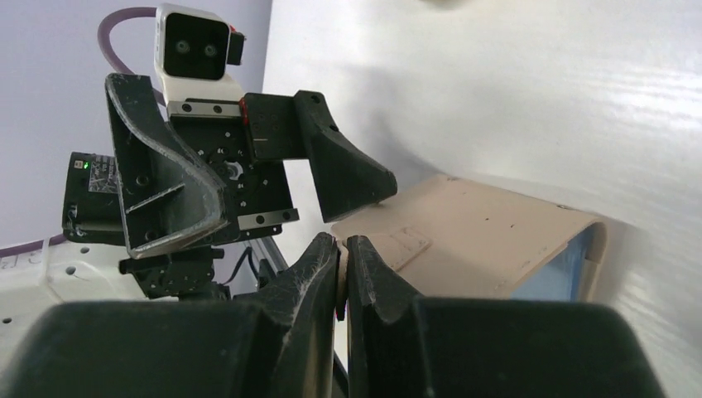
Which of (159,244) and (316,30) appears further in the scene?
(316,30)

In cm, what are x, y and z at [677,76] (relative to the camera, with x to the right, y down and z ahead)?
(12.4, -4.5, 13.3)

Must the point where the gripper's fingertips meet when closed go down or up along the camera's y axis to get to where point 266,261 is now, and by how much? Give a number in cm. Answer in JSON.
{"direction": "down", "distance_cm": 8.7}

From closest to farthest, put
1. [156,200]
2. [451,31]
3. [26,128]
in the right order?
[156,200], [451,31], [26,128]

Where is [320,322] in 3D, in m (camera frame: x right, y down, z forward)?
(-0.007, 0.031, 0.088)

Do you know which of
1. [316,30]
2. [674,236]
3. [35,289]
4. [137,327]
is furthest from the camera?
[316,30]

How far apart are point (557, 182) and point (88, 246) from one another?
355 mm

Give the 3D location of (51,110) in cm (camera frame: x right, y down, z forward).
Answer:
(-46.7, -13.7, 55.7)

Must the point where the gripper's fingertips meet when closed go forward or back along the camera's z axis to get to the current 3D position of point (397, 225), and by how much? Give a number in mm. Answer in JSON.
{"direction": "forward", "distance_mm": 37}

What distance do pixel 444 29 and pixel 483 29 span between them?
0.114 feet

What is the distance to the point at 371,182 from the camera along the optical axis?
20.8 centimetres

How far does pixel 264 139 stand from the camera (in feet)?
0.816

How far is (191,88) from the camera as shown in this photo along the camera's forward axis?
0.246 metres

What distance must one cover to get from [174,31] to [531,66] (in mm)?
217

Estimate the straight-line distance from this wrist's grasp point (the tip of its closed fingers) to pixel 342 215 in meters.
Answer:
0.087

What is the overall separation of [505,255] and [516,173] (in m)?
0.068

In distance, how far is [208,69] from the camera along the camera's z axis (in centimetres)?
25.2

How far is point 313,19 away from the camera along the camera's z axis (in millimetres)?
434

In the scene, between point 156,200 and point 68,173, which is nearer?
point 156,200

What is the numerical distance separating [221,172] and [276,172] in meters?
0.042

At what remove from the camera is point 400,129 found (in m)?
0.283

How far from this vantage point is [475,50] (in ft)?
0.709

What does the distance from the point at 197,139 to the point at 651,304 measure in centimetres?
25.4

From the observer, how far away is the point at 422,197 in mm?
217

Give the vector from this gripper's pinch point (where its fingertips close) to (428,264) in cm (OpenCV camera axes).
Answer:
(3.6, 0.9, -0.2)

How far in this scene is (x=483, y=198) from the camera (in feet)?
0.646

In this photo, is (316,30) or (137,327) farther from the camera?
(316,30)
